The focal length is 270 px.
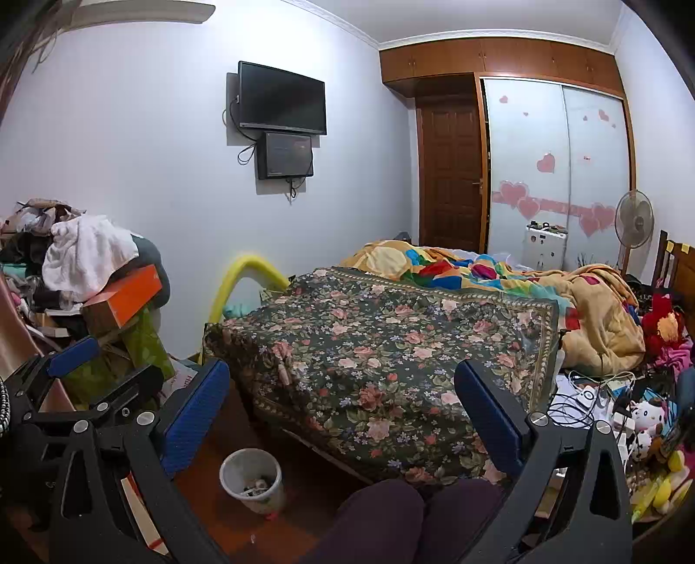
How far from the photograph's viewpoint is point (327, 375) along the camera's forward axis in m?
0.61

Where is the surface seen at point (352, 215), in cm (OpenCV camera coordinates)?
(11.4, -60.1, 222.0)

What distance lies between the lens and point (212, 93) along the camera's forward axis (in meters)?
1.02

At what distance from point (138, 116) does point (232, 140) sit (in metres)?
0.56

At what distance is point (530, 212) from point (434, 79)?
1.58 metres

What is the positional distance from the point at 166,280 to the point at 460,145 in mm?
3028

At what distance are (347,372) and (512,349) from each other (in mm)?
453

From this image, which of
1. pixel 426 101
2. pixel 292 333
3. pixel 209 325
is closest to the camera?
pixel 292 333

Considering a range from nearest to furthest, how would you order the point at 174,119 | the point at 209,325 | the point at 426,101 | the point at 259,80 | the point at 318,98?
the point at 209,325 → the point at 174,119 → the point at 259,80 → the point at 318,98 → the point at 426,101

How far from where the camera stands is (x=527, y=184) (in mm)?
1752

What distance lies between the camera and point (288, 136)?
141.6 cm

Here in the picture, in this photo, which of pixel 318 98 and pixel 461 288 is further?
pixel 318 98

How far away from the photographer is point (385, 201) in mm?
2604

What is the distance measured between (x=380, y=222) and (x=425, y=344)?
2068 mm

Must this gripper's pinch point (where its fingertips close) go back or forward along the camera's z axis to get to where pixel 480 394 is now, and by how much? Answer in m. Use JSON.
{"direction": "back", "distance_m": 0.029}

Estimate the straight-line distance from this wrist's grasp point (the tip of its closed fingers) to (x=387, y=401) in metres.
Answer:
0.46

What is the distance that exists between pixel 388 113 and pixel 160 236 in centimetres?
246.2

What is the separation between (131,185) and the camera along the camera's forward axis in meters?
0.87

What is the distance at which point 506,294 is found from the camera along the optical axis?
0.76 metres

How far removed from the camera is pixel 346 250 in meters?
2.24

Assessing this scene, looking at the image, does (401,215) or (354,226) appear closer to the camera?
(354,226)

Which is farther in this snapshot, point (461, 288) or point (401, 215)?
point (401, 215)

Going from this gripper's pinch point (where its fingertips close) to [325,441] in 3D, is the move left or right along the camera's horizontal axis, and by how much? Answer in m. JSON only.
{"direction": "left", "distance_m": 0.034}

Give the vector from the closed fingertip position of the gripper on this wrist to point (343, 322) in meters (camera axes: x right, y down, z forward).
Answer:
(0.011, 0.077, 0.702)

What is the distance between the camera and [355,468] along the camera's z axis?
509mm

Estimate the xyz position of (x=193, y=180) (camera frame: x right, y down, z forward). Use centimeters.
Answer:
(-72.6, -52.7, 111.5)

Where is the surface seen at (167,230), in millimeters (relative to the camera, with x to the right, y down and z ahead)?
(-820, -270, 1068)
